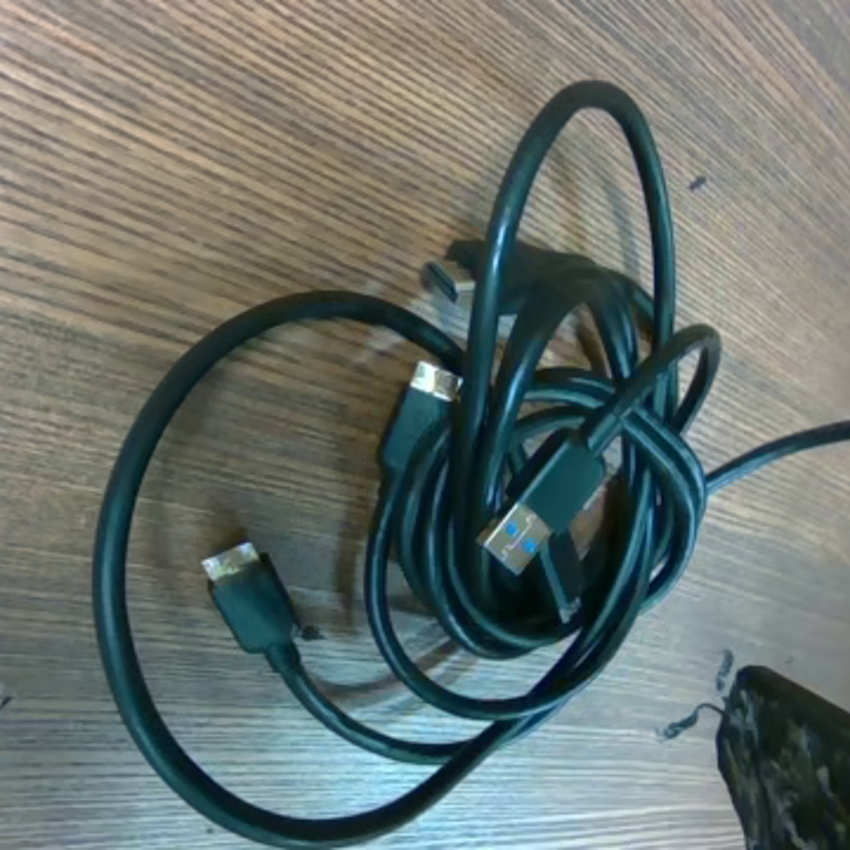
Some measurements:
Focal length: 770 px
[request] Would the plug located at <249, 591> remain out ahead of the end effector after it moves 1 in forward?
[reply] Yes.
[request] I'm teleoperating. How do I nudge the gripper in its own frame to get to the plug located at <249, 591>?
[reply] Left: 0.025 m, down: 0.035 m, forward: 0.066 m.
